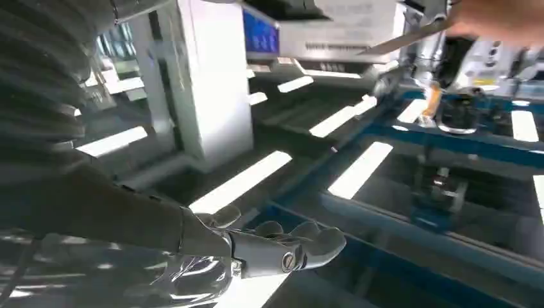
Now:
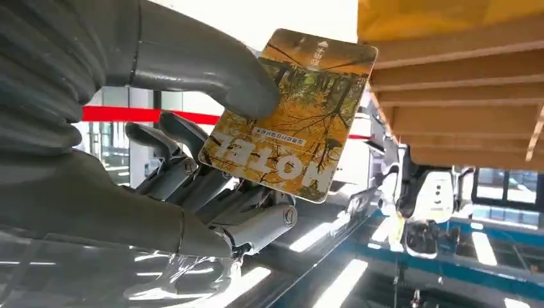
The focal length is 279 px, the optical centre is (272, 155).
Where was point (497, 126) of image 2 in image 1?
out of view
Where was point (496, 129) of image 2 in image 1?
out of view
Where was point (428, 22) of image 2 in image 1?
out of view
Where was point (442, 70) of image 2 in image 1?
out of view
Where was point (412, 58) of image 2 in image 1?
out of view
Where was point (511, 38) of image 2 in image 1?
out of view
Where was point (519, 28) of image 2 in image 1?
out of view
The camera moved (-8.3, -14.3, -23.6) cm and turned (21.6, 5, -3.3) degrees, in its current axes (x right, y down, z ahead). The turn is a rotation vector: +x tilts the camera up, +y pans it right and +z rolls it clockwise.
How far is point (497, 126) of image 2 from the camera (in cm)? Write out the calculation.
Match in image 1: out of view, so can't triangulate
Depth ≈ 21.8 cm
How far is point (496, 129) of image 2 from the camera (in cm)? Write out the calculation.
Match in image 1: out of view, so can't triangulate
Depth ≈ 21.8 cm
